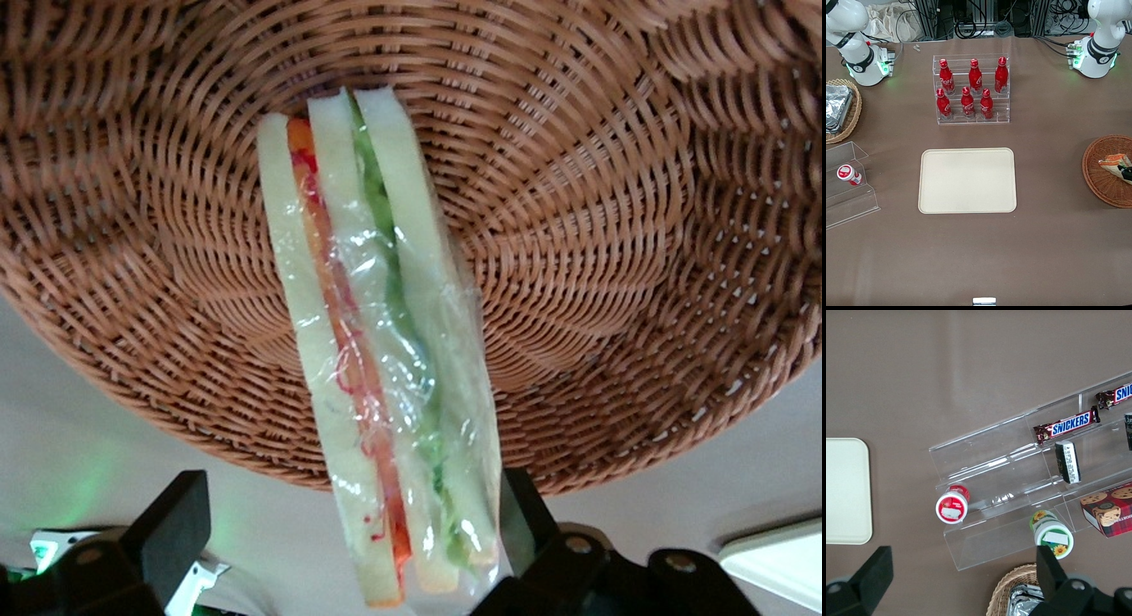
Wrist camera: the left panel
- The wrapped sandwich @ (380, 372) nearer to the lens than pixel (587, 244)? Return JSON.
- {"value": true}
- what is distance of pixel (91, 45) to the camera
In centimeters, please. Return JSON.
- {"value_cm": 13.9}
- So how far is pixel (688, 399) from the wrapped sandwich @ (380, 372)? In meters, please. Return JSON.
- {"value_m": 0.146}
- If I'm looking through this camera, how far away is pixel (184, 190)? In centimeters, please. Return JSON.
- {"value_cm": 19.1}
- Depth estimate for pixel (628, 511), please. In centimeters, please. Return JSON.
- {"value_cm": 39.7}
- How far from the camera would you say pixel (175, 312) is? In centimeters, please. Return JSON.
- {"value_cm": 23.1}
